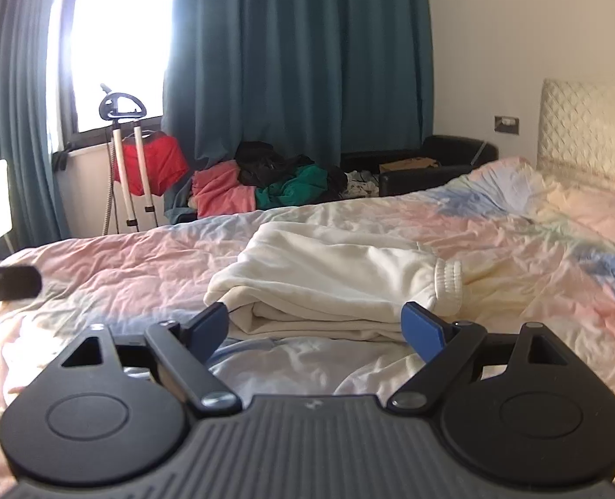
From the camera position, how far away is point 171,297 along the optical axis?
0.520m

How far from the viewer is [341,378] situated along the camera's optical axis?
13.68 inches

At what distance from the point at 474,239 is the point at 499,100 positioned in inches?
46.25

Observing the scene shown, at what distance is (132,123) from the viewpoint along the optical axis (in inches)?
49.40

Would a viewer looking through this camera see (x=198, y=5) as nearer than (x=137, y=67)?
Yes

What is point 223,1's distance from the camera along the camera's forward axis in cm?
134.5

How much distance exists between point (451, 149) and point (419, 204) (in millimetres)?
1044

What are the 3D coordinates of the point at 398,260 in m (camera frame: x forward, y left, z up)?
(0.464, -0.133, -0.017)

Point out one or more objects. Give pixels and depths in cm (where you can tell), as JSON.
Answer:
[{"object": "ribbed cuff", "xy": [450, 280]}, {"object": "crumpled pastel sheet", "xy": [529, 265], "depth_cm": 54.0}, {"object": "quilted cream headboard", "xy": [599, 134]}, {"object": "cream-white sweatshirt-like garment", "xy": [332, 273]}]

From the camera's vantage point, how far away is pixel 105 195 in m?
1.617

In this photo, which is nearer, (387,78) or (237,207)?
(237,207)

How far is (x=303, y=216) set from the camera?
82.3 centimetres

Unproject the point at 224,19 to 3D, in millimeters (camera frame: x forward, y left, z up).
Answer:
(1394, 456, 1227)

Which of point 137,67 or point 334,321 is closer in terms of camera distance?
point 334,321

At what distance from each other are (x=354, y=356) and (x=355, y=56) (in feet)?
5.936

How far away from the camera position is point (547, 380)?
0.176 feet

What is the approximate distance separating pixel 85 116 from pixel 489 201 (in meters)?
2.129

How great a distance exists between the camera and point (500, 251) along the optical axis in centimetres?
60.2
